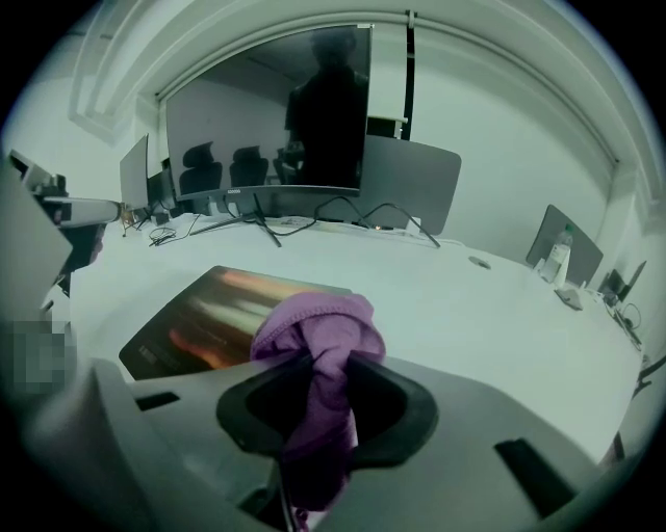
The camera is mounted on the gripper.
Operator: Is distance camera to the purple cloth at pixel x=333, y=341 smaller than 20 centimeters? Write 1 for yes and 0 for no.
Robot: 1
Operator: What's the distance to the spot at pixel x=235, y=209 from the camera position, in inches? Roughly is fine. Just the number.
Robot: 20
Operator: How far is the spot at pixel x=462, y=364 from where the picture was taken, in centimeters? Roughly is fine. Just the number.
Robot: 12
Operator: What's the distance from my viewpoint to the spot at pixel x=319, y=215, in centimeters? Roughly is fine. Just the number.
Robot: 46
